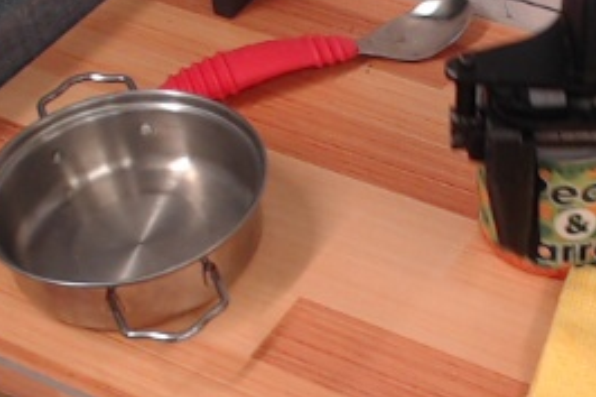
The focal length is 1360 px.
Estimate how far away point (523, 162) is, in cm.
40.5
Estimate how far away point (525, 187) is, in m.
0.411
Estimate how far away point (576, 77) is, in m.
0.392
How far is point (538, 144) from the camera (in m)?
0.405
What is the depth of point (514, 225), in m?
0.421
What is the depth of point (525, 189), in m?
0.411
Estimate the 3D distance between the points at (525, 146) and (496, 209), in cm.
2.6
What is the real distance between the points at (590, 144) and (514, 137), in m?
0.028
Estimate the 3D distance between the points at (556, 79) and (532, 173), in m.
0.031
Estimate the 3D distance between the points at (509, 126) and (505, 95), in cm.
1.1
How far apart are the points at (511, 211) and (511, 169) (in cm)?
1.7
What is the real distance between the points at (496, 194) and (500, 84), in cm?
3.6
